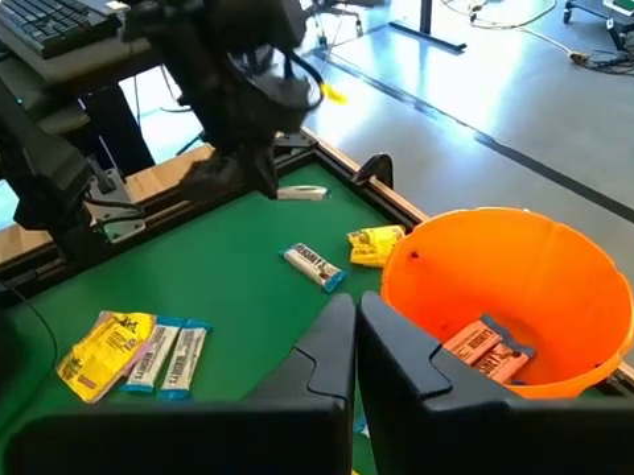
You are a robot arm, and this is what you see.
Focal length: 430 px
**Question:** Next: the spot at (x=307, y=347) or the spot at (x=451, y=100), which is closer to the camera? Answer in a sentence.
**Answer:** Between the spot at (x=307, y=347) and the spot at (x=451, y=100), the one closer to the camera is the spot at (x=307, y=347).

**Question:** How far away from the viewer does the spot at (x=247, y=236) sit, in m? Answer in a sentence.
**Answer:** Looking through the camera, the spot at (x=247, y=236) is about 0.59 m away.

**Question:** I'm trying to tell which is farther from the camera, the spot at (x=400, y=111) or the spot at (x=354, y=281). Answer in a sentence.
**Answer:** Comparing how far the spot at (x=400, y=111) and the spot at (x=354, y=281) are from the camera, the farther is the spot at (x=400, y=111).

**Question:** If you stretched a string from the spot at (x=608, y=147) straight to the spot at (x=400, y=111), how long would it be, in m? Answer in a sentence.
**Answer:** Taking depth into account, the spot at (x=608, y=147) and the spot at (x=400, y=111) are 1.08 m apart.

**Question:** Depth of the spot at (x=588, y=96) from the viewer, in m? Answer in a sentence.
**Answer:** The camera sees the spot at (x=588, y=96) at a depth of 2.41 m.

